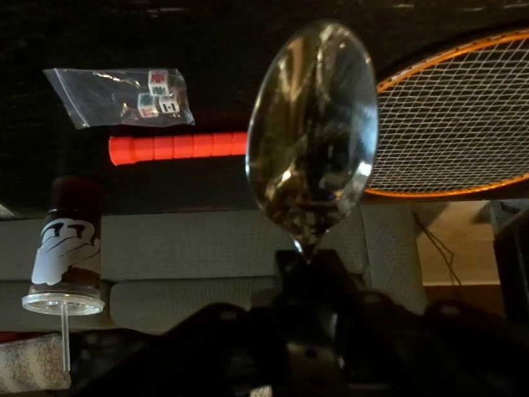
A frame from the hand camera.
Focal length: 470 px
Input: How long is the metal spoon at (314, 125) please (centimeters)?
Output: 6.8 cm
Input: What's the camera's distance to the metal spoon at (314, 125) (centimeters)?
Output: 15.0 cm
Input: width check, the metal spoon at (314, 125) vs 3 cm: is it wider
Output: yes
